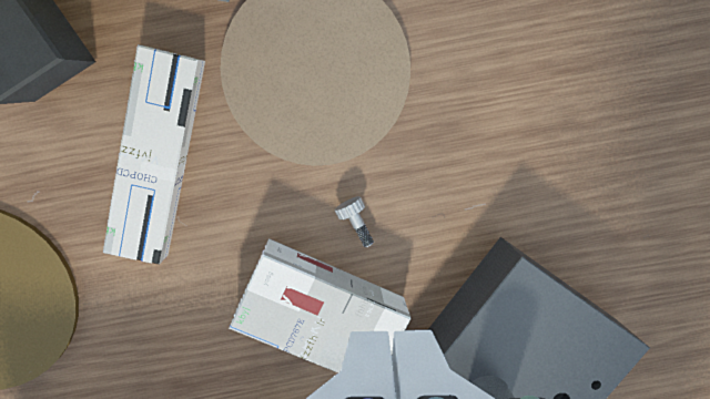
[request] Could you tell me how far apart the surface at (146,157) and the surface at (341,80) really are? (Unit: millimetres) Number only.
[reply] 96
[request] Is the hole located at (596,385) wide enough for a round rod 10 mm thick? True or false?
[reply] false
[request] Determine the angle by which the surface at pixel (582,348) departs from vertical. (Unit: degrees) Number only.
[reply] 90
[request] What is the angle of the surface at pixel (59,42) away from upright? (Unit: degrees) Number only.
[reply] 1
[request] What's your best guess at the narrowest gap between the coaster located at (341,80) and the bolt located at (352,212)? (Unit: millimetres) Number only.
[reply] 19
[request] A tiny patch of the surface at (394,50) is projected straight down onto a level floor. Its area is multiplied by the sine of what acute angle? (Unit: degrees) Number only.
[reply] 90
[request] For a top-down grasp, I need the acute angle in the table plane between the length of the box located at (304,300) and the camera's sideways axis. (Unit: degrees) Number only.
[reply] 25
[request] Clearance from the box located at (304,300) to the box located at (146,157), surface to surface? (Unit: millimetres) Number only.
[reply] 43
